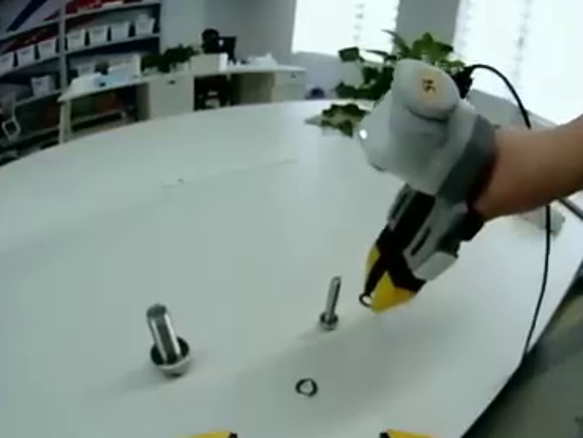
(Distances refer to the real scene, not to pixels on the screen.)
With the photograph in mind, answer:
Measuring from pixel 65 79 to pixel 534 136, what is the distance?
531.8 centimetres

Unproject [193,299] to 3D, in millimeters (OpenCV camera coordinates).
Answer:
(-108, 85, 347)

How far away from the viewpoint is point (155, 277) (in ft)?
1.235

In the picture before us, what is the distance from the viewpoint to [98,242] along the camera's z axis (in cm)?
43.5

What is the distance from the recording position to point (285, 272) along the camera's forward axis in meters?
0.398

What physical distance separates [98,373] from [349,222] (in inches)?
15.84

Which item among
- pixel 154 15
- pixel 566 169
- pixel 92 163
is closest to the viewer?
pixel 566 169

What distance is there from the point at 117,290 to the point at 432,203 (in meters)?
0.348

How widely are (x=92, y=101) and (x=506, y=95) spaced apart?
4.762m

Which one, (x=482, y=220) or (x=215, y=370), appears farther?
(x=215, y=370)

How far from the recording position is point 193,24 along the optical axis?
14.342ft

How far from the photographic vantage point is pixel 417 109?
16.6 cm

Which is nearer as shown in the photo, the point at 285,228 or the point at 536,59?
the point at 285,228

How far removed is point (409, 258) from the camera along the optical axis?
0.241 meters

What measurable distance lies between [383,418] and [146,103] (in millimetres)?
3096

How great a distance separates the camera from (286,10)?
3909 mm

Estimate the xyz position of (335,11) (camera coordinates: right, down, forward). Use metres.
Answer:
(0.466, -2.415, 3.298)

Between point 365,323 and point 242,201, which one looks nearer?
point 365,323

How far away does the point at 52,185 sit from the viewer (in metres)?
0.619

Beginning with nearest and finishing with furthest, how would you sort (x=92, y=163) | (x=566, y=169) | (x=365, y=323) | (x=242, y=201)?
(x=566, y=169) < (x=365, y=323) < (x=242, y=201) < (x=92, y=163)

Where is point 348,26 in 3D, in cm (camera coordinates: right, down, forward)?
(58.7, -216.6, 323.0)

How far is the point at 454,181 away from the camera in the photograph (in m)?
0.192

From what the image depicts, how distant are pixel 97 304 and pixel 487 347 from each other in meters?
0.448
